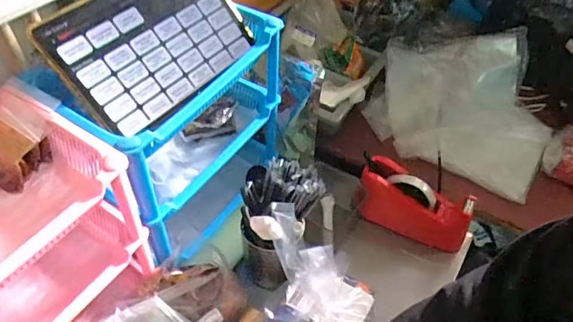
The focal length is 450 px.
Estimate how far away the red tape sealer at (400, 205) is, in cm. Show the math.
Endpoints: (360, 181), (468, 229)
Physical size: about 20.8 cm
Apparent size = sqrt((468 - 360)^2 + (229 - 181)^2) = 118 px
Depth = focal length * physical size / apparent size = 450 * 20.8 / 118 = 79.3 cm
